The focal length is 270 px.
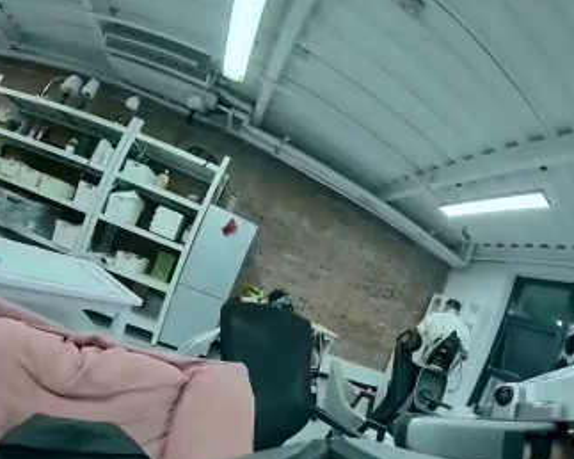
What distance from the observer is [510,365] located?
104.68 inches

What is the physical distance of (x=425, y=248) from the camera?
424.1cm

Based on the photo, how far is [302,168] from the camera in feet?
11.564

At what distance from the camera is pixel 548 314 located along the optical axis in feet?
8.400

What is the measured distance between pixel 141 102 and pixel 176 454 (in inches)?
155.22

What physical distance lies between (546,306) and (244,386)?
431.0 centimetres

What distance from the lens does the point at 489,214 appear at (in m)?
3.019

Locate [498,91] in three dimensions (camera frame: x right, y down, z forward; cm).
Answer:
(147.5, -113.0, 164.0)

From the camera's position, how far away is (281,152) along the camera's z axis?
3.448 meters

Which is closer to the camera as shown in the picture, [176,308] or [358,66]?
[358,66]

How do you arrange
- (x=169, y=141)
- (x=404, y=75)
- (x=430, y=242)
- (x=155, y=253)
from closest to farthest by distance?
(x=404, y=75) < (x=155, y=253) < (x=169, y=141) < (x=430, y=242)

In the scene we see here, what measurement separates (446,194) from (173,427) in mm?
3599

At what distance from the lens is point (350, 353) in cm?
373.0

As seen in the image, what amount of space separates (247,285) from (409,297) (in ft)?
8.739

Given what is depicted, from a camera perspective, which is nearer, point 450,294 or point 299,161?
point 299,161

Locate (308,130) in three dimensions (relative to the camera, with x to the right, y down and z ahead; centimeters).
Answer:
(25.1, -126.7, 351.2)

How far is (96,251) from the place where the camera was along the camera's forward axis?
2869 millimetres

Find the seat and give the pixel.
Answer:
(61, 372)
